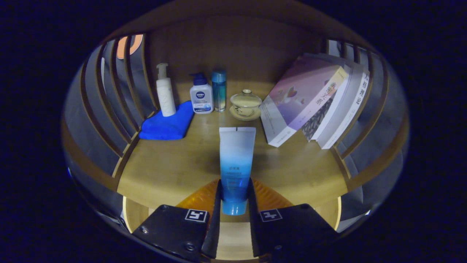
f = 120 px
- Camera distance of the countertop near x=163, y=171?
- It's roughly 18.3 centimeters from the lens.
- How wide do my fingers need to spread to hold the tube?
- I'd say 3.1 centimeters.
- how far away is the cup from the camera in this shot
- The camera is 27.2 centimeters from the cup.
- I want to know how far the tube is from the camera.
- 11.2 centimeters, roughly.
